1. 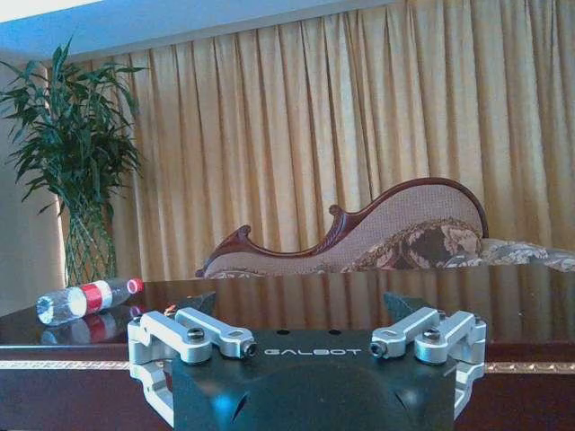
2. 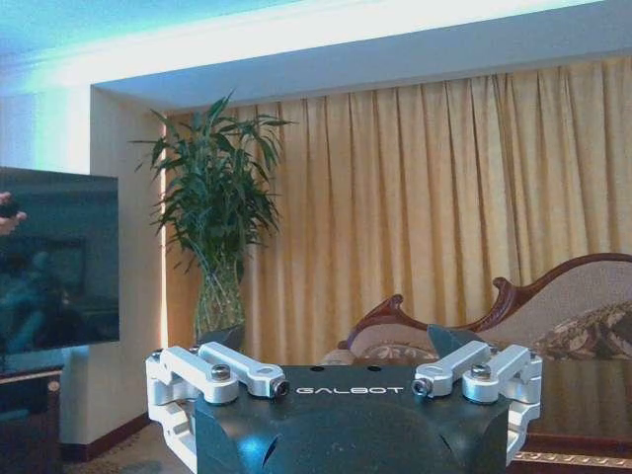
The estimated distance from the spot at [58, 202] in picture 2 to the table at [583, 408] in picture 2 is 238 cm.
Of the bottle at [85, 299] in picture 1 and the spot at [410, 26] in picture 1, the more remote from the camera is the spot at [410, 26] in picture 1.
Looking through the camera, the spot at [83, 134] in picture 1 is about 200 cm away.
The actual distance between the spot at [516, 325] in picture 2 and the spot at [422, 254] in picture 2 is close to 82 cm.
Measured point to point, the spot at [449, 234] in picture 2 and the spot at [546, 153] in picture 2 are 84 cm apart.
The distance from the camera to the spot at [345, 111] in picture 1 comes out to 250 cm.
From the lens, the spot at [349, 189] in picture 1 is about 252 cm away.
